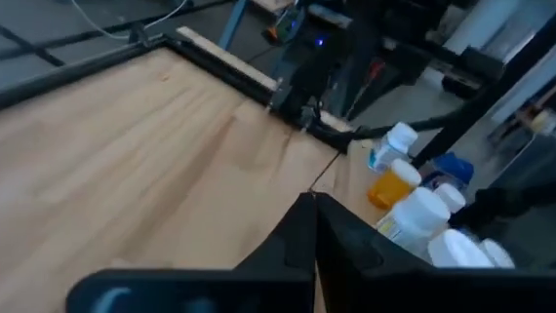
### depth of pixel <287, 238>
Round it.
About 7 cm

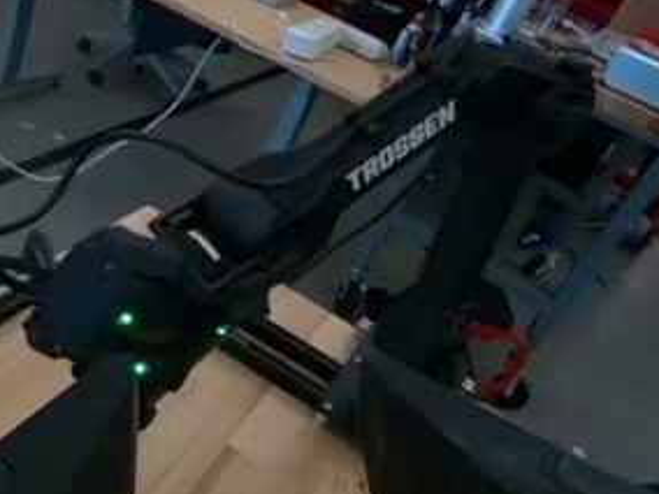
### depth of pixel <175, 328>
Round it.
About 46 cm

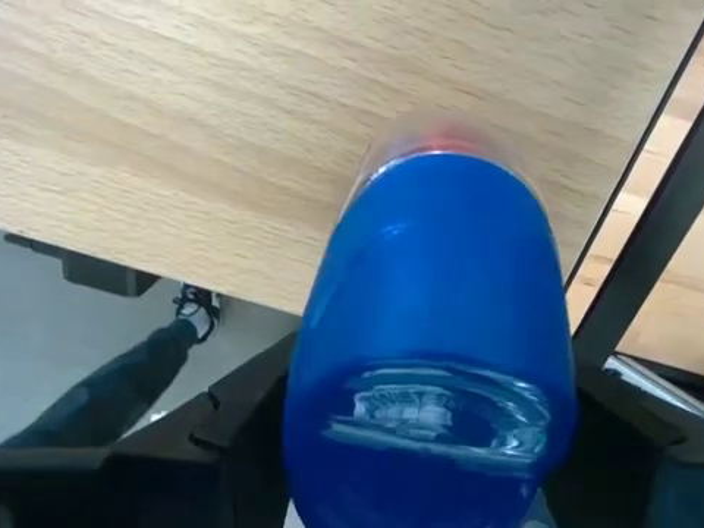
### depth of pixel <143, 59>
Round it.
About 13 cm

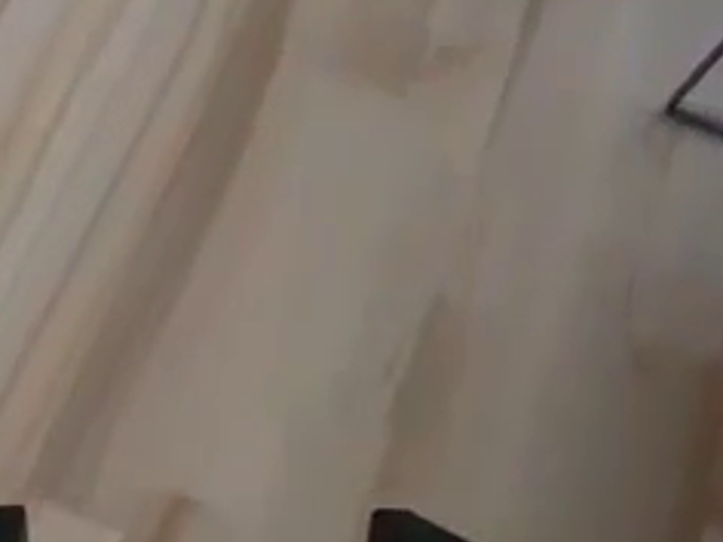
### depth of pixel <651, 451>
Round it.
About 49 cm

